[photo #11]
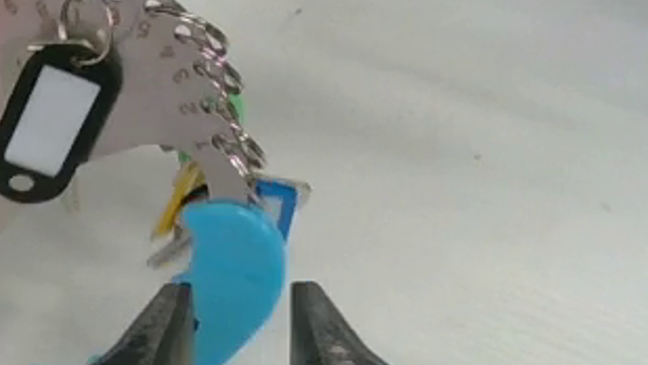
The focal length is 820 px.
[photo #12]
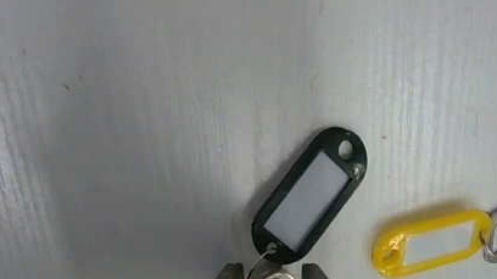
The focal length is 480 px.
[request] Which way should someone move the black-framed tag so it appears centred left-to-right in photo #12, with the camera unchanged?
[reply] left
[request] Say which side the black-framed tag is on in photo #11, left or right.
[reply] left
